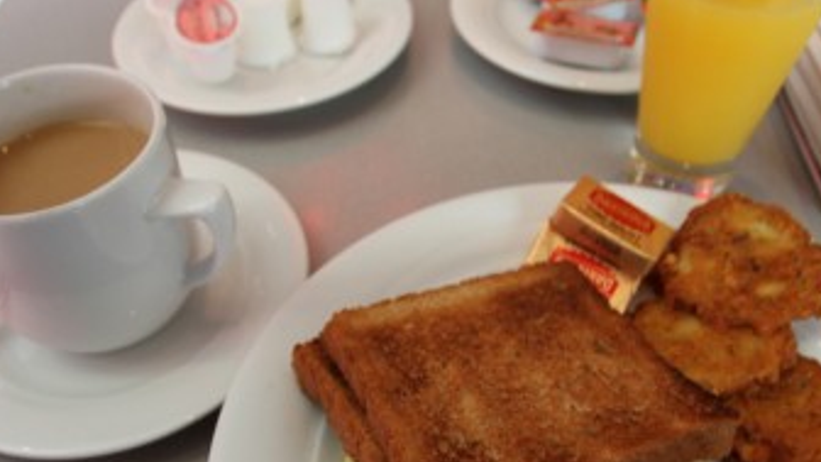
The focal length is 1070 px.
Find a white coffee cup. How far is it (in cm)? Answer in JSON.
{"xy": [89, 233], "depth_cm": 33.3}
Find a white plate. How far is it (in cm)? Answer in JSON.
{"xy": [123, 380], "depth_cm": 36.7}
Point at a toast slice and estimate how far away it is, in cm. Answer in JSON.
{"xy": [499, 409], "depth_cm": 33.4}
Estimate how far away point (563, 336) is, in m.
0.36
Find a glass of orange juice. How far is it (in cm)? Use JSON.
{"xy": [736, 1], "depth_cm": 41.6}
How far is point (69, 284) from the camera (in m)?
0.34
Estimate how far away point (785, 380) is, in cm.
35.3
